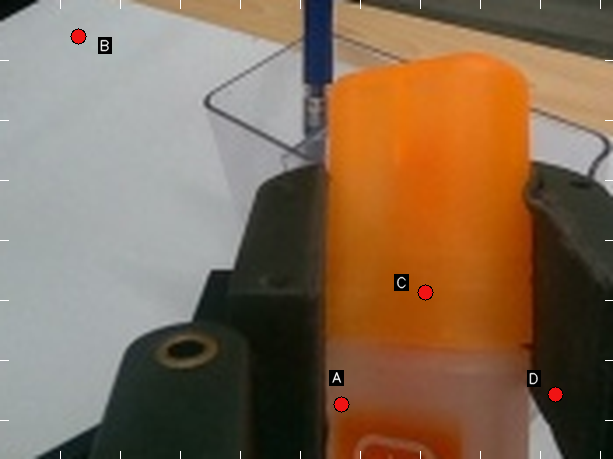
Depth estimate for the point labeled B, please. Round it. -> 21 inches
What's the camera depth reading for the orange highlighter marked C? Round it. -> 4 inches
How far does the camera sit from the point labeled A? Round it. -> 4 inches
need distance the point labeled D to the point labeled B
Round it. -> 20 inches
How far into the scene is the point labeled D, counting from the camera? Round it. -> 3 inches
